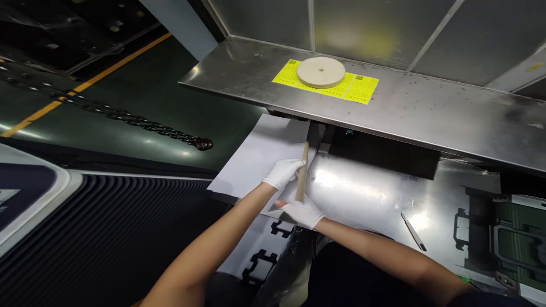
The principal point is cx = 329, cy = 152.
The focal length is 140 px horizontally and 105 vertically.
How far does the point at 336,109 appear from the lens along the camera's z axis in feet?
0.86

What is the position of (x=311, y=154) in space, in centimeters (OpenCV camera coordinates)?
(-7.5, 1.2, 59.0)

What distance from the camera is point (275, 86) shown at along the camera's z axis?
281 millimetres

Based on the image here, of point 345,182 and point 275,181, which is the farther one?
point 345,182

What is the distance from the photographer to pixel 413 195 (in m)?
0.60

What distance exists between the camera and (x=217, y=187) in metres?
0.55

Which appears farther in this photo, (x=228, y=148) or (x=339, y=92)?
(x=228, y=148)

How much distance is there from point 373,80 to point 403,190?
576 mm

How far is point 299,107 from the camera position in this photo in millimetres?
261

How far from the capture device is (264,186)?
32.7 cm

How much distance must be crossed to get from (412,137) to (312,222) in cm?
34.3

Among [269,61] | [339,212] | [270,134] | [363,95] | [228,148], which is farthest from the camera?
[228,148]

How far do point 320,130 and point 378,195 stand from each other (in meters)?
0.46

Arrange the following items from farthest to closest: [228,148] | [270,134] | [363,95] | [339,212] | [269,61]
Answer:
1. [228,148]
2. [270,134]
3. [339,212]
4. [269,61]
5. [363,95]

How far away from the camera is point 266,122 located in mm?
652

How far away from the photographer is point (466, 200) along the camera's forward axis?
0.61m

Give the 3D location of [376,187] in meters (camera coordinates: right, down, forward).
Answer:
(0.211, 0.203, 0.608)

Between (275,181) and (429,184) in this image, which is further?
(429,184)

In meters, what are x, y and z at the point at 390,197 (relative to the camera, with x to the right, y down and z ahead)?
(0.266, 0.254, 0.595)

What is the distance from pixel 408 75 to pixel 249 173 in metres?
0.66

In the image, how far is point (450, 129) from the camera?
0.25 meters

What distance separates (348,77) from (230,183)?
63.3 centimetres

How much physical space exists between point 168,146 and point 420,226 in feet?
8.13
